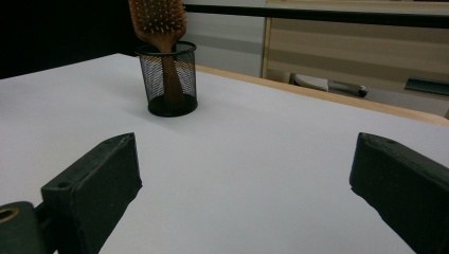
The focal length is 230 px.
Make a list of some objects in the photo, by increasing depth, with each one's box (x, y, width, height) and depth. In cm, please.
1. black mesh pen holder: [136, 41, 62, 76], 32.8 cm
2. wooden hairbrush: [128, 0, 58, 111], 34.8 cm

